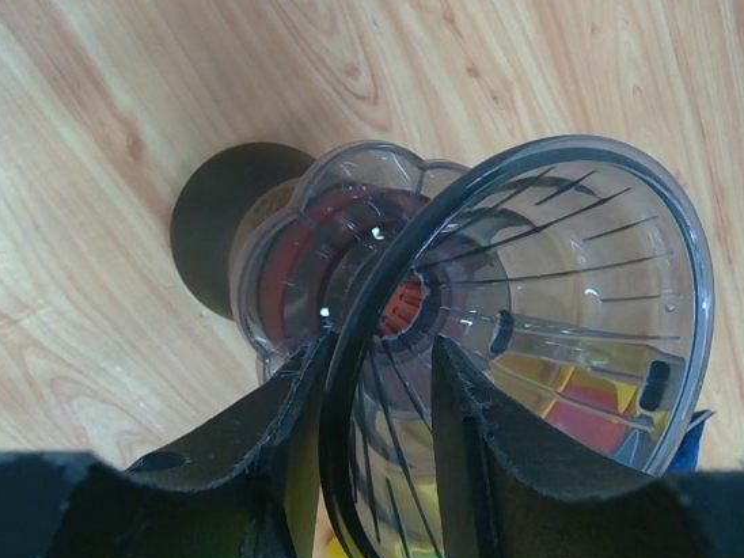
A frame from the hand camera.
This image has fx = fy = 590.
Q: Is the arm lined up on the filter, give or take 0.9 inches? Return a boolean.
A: False
